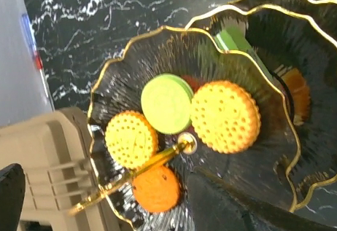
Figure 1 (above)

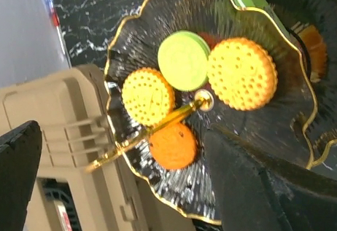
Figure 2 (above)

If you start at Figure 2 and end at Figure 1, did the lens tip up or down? Up
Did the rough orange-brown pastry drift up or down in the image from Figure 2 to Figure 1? Down
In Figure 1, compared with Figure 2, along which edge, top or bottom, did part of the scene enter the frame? Top
